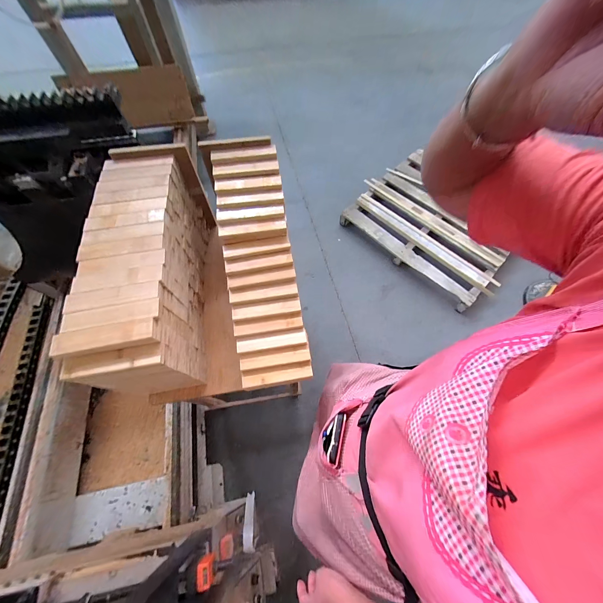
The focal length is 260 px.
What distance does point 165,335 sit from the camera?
0.53 m

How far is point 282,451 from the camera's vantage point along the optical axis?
1280 millimetres

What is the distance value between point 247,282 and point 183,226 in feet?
0.79

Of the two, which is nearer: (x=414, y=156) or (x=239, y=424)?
(x=239, y=424)

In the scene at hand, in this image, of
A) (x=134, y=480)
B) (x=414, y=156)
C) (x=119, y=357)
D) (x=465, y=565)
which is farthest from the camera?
(x=414, y=156)

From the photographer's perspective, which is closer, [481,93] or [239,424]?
[481,93]

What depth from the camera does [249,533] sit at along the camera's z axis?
80.5 centimetres

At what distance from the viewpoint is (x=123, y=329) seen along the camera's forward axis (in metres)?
0.49

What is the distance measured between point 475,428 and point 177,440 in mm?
1117

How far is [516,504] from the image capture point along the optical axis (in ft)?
0.55

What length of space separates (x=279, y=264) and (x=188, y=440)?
83.4 centimetres

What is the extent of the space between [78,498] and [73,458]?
0.17 metres

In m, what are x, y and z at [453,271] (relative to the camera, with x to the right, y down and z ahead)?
(0.921, -0.184, 1.555)

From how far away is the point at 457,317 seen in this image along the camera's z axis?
151.8 centimetres

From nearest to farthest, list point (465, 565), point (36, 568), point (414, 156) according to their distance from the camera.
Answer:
point (465, 565), point (36, 568), point (414, 156)

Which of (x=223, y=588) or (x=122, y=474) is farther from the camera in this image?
(x=122, y=474)

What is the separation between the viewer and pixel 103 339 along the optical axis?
1.561 feet

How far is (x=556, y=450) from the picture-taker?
0.16m

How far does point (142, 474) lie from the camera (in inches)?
46.08

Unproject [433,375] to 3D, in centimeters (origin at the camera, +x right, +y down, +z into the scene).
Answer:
(15.6, 8.7, 30.4)

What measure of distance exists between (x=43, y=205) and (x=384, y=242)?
1.64 meters

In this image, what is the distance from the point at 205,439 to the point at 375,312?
1112 mm

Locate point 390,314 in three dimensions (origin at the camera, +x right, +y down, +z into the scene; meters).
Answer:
(0.541, 0.081, 1.551)
